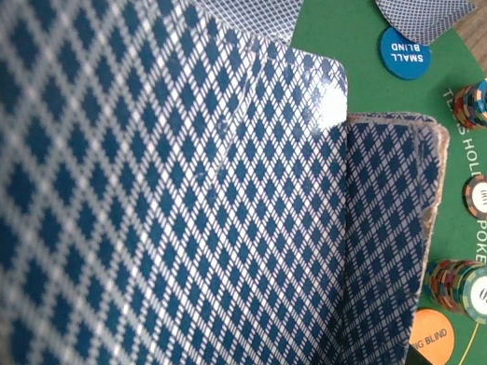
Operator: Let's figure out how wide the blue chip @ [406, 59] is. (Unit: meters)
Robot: Close to 0.047 m.
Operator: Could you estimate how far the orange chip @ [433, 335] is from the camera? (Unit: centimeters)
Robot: I'd estimate 29.1 cm.
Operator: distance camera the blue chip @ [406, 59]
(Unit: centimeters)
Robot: The depth is 31.3 cm.
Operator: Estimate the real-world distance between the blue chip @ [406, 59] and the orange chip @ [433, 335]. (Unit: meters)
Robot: About 0.232 m apart.
